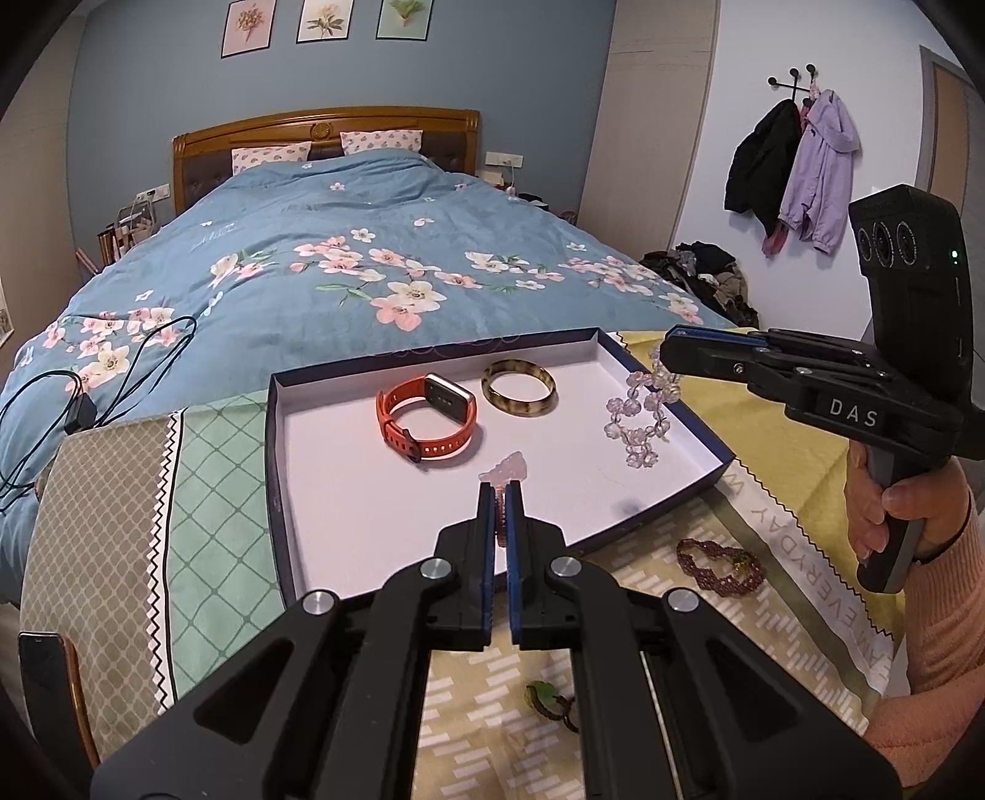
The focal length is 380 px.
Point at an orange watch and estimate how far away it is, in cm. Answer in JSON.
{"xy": [442, 396], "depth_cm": 27.1}
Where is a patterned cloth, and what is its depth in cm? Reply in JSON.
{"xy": [179, 501], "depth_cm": 17.7}
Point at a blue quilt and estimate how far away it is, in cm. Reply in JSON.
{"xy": [480, 276], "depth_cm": 73.2}
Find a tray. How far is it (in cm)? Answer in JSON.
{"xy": [354, 512], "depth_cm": 20.5}
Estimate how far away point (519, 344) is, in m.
0.333
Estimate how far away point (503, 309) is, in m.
0.587
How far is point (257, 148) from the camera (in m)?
1.366
